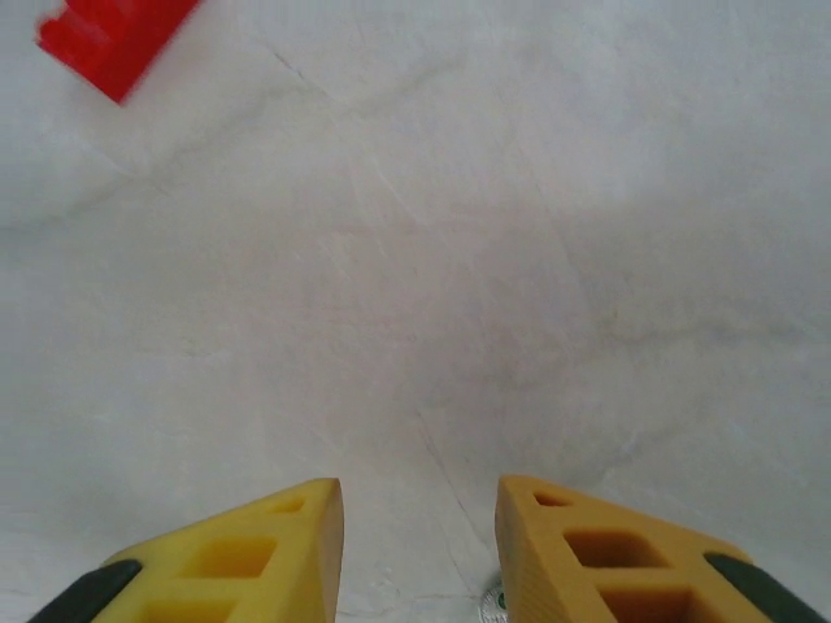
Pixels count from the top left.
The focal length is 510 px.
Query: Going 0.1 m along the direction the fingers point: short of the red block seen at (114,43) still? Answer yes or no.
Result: Yes
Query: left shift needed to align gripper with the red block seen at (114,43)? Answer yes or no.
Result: Yes
